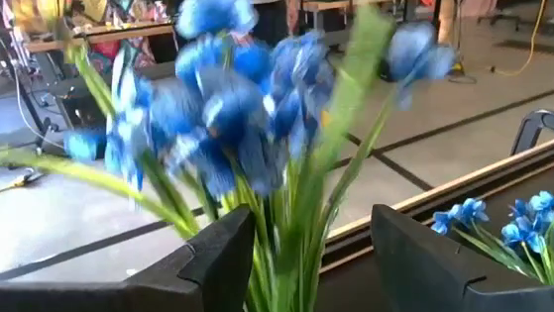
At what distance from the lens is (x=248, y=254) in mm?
86

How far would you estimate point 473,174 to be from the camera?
450mm

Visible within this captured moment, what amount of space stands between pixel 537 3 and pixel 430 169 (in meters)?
4.500

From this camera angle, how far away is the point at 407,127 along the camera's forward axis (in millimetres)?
2554

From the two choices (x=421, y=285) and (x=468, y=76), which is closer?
(x=421, y=285)

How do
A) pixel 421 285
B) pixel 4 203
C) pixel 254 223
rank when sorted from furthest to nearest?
pixel 4 203 → pixel 254 223 → pixel 421 285

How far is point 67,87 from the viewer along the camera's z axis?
2522 millimetres

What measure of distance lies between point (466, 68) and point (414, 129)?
1.781m

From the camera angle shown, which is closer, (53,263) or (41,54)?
(53,263)

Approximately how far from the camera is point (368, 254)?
362 millimetres

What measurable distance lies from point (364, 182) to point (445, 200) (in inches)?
62.02

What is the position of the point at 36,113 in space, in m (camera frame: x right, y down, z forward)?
(-2.238, -0.394, 3.046)

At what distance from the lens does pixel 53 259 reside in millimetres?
1655

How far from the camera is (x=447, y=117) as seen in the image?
2624 millimetres

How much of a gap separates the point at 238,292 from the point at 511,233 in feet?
1.173

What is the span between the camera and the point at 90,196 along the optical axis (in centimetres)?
212.0

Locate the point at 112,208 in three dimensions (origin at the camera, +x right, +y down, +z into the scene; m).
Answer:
(-1.007, 0.323, 1.985)

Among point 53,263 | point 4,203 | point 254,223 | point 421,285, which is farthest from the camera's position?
point 4,203

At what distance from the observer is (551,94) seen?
2818 millimetres

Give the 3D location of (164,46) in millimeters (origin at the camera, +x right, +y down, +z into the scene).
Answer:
(-1039, -1013, 3015)

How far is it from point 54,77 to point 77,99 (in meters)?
0.428

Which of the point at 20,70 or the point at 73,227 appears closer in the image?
the point at 73,227

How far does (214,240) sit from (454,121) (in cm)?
289.2
